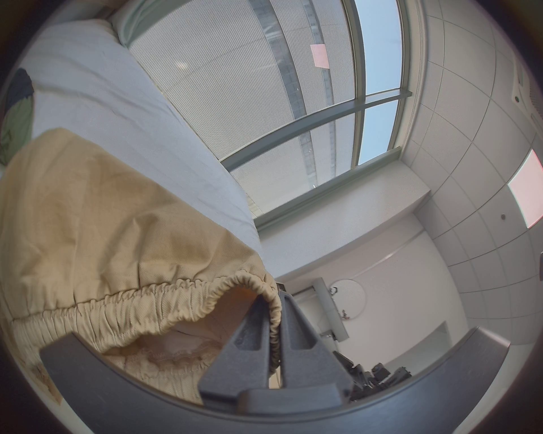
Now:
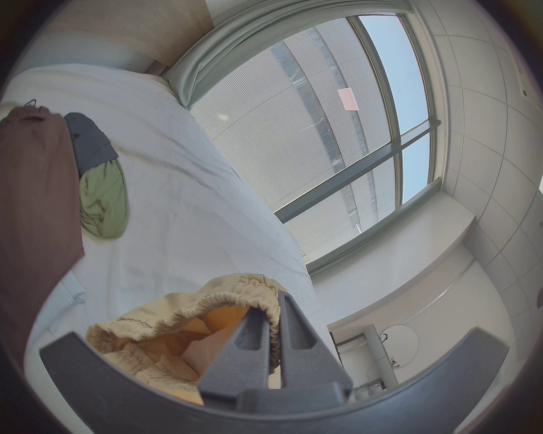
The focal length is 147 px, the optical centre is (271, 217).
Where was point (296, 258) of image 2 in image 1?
[240, 207]
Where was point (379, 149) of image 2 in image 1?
[341, 103]
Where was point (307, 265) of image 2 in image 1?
[258, 218]
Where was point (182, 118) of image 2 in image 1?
[115, 54]
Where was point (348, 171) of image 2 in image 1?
[306, 120]
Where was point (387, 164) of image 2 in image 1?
[346, 120]
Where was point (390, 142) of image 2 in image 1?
[353, 99]
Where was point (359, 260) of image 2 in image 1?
[310, 215]
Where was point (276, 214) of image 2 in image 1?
[222, 161]
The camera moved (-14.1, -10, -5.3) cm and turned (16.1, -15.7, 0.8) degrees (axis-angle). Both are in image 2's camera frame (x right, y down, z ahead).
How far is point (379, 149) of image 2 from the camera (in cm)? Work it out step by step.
In image 1: (341, 103)
Lens distortion: too large to triangulate
Estimated depth ≈ 133.9 cm
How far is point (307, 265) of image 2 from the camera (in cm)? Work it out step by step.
In image 1: (258, 218)
Lens distortion: small
Without the rotation = (258, 218) rotated by (-16.1, 15.7, -0.8) degrees = (300, 261)
Shift in x = 300 - 307 = -7 px, too small to triangulate
Estimated depth ≈ 202.2 cm
